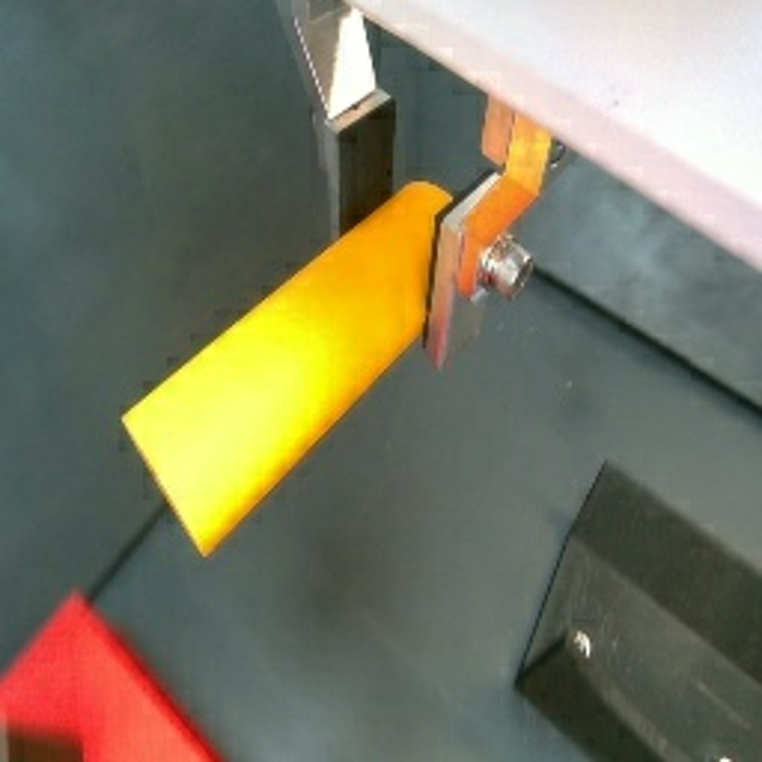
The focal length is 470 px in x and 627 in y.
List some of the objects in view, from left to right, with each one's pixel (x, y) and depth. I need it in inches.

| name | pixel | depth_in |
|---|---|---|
| red block | [78, 680] | 7.9 |
| black plastic block | [647, 647] | 10.0 |

